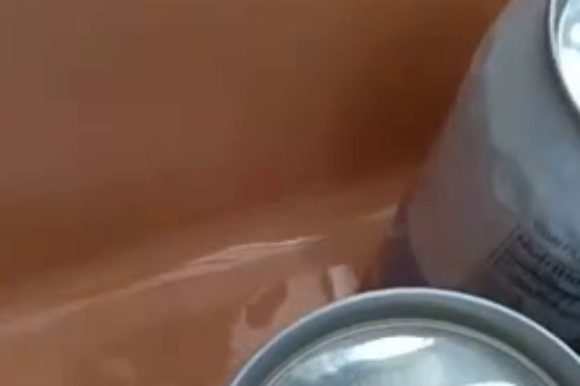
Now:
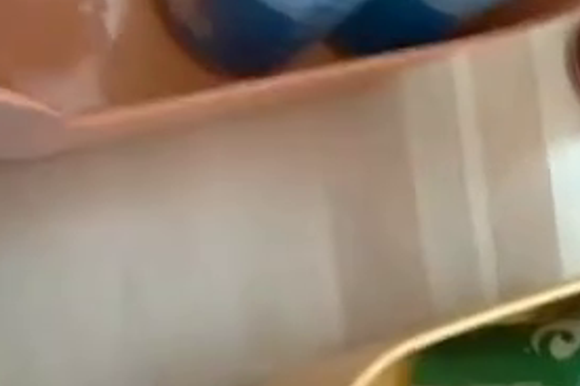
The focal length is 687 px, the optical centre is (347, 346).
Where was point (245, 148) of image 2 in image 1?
out of view
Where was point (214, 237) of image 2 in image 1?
out of view
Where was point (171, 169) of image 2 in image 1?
out of view
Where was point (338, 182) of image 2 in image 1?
out of view
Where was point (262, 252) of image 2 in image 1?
out of view
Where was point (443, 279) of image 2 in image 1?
out of view
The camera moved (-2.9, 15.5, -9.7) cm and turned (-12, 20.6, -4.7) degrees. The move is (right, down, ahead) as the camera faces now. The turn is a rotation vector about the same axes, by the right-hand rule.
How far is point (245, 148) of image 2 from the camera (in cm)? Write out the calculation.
Same point in image 1: out of view, so can't triangulate
Depth ≈ 28.3 cm
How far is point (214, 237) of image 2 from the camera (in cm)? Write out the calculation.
Same point in image 1: out of view, so can't triangulate
Depth ≈ 27.5 cm
